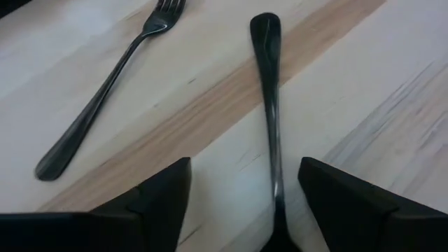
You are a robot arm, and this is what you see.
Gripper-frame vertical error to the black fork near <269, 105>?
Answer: Up by 0.029 m.
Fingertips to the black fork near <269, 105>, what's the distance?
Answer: ~0.032 m.
